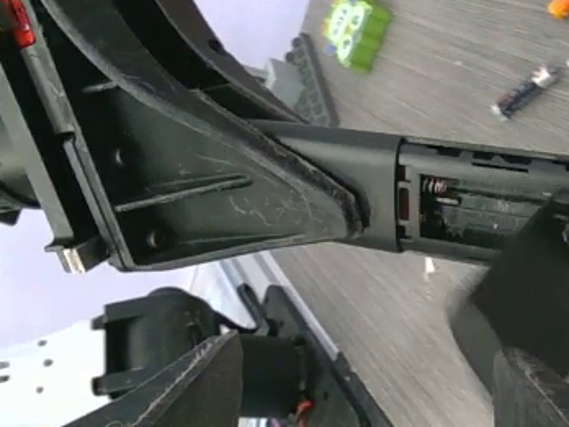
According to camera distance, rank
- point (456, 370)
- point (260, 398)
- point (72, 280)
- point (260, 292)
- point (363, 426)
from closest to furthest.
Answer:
point (456, 370) → point (363, 426) → point (260, 398) → point (260, 292) → point (72, 280)

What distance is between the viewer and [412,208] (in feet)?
0.706

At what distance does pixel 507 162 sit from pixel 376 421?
11.47 inches

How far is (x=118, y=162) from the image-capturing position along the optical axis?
244 millimetres

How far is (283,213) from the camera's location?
0.749 ft

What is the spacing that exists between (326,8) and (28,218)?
0.363 metres

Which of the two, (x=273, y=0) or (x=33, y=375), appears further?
(x=273, y=0)

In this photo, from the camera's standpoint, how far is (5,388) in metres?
0.465

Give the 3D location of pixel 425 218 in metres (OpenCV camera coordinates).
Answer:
(0.044, 0.002, 0.214)

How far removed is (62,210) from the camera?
246 mm

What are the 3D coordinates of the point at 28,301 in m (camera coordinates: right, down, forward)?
(-0.266, 0.095, 0.781)

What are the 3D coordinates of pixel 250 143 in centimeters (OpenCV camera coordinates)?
(-1.0, -2.1, 22.6)

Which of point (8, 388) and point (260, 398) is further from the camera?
point (260, 398)

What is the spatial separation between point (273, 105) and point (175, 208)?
0.159ft

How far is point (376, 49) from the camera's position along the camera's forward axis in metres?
0.538

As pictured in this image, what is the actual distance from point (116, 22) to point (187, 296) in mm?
286

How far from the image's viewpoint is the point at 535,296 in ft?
0.598

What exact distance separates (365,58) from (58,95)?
343 millimetres

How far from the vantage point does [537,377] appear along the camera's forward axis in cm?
11.2

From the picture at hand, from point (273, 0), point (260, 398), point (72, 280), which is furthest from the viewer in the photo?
point (72, 280)

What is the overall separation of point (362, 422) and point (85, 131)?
0.294 m

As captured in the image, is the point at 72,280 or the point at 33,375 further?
the point at 72,280

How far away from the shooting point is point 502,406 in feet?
0.422
